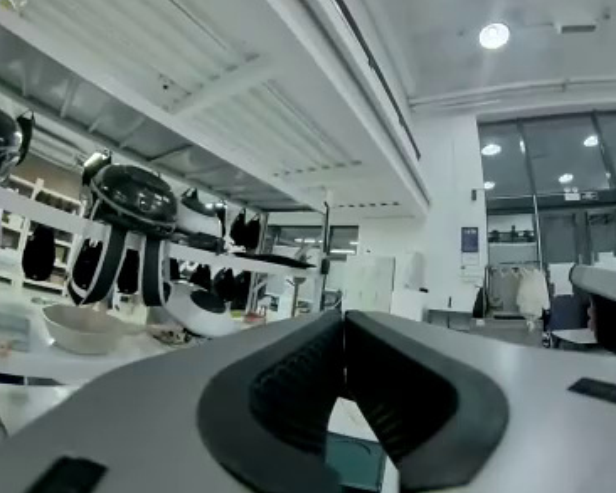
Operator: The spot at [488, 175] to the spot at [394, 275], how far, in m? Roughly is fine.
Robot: 2.51m
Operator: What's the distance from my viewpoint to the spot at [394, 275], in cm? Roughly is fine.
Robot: 417cm
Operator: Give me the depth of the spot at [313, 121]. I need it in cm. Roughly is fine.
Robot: 232cm
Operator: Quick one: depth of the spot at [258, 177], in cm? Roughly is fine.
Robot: 115cm
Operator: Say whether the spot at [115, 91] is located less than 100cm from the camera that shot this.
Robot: yes
